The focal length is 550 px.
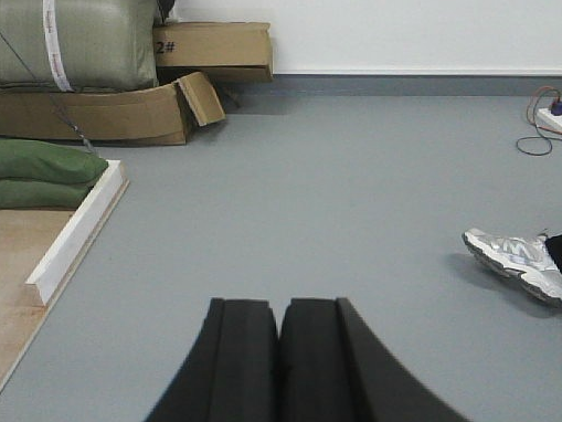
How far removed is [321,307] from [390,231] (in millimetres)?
1591

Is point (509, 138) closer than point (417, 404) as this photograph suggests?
No

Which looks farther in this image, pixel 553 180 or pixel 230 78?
pixel 230 78

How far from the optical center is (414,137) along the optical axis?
7.317 ft

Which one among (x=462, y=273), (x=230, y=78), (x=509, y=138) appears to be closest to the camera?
(x=462, y=273)

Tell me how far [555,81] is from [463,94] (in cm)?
40.3

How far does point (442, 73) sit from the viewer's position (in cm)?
251.9

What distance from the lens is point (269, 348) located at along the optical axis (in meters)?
0.114

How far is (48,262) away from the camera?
4.737 ft

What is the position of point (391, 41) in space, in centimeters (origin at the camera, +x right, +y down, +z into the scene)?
(49.7, -76.6, 246.1)

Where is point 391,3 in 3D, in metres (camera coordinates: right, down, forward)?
(0.477, -0.898, 2.362)

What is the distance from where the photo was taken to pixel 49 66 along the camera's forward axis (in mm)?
1996

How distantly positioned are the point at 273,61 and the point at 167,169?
849 millimetres

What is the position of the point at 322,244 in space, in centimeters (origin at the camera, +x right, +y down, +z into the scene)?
(12.5, 10.0, 163.6)

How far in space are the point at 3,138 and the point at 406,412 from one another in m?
2.524

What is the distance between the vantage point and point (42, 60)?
1.991m

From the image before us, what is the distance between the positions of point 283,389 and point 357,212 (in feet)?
5.544

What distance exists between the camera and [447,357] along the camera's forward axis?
127.8cm

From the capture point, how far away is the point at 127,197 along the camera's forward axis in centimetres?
188.1

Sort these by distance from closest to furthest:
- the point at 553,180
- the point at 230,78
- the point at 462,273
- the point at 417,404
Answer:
1. the point at 417,404
2. the point at 462,273
3. the point at 553,180
4. the point at 230,78

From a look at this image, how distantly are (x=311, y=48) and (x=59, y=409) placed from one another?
1871 mm

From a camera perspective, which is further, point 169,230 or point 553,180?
point 553,180

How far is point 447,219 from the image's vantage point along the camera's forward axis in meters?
1.742
